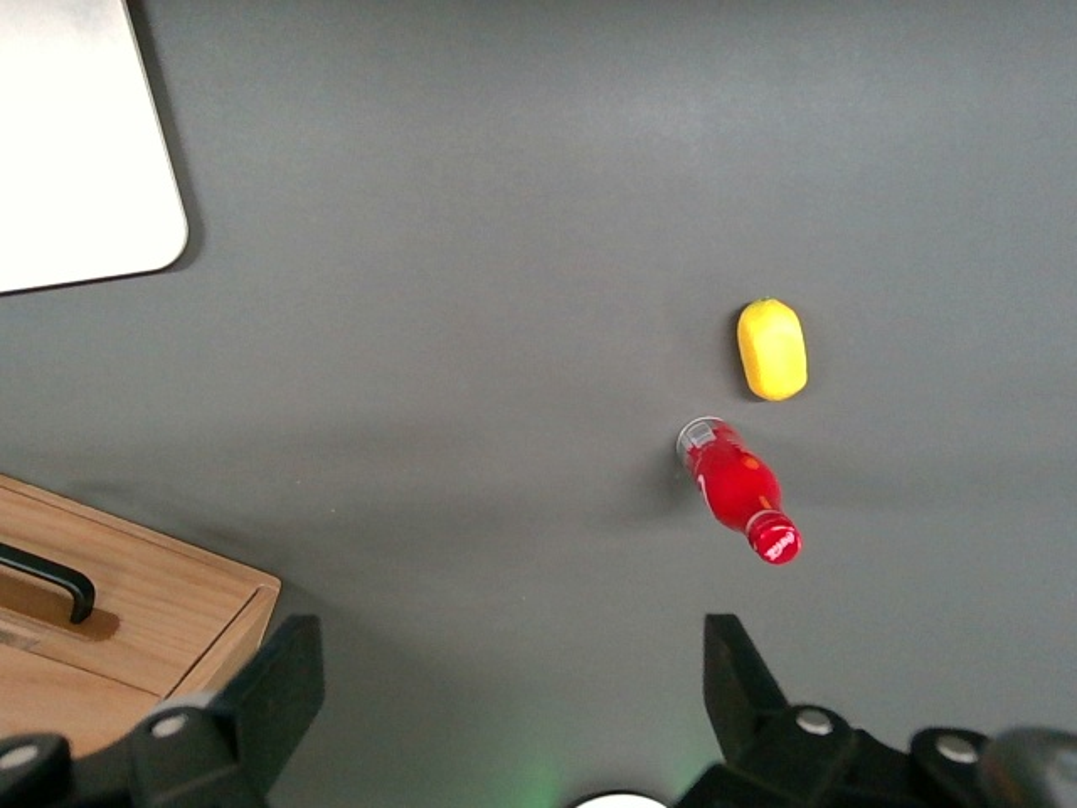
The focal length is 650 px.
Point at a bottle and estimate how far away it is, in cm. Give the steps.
Pixel: (737, 487)
Endpoints: (713, 510), (769, 470)
Size in pixels = √((769 - 713)² + (510 - 470)²) = 69 px
Physical size ≈ 4.8 cm
Distance = focal length × physical size / size in pixels = 650 × 4.8 / 69 = 45.2 cm
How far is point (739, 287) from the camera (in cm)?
52.5
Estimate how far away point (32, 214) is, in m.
0.503
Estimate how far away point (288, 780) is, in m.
0.645
